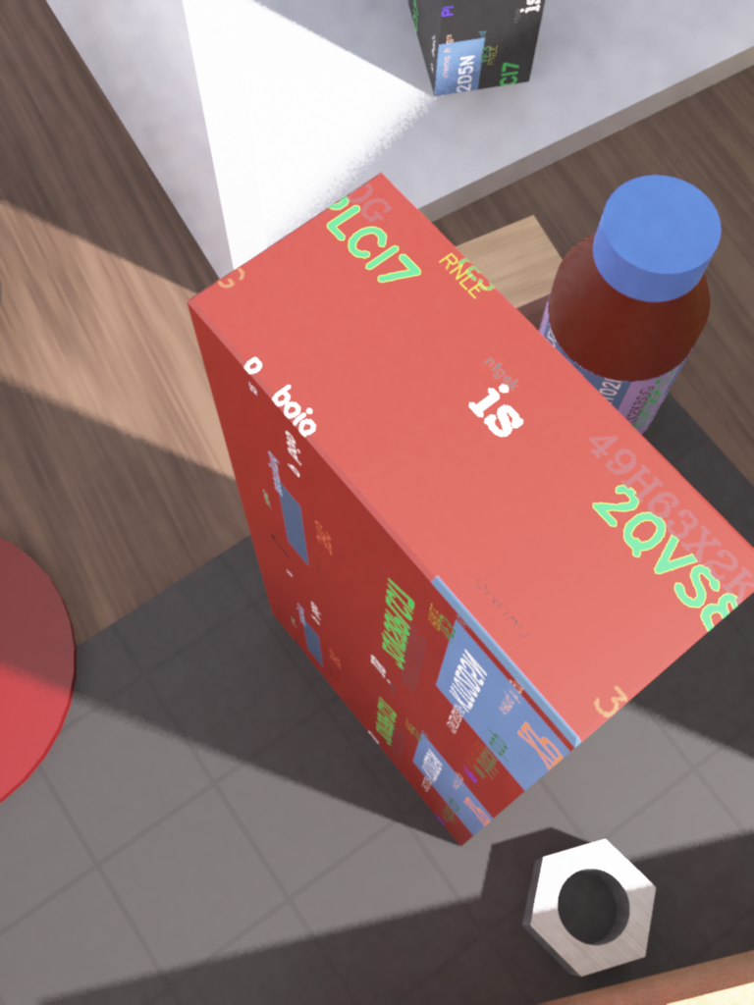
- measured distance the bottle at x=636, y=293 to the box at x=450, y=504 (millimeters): 142
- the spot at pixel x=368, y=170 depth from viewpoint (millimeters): 401
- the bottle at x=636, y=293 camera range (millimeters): 284
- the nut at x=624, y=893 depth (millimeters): 308
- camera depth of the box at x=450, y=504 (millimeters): 165
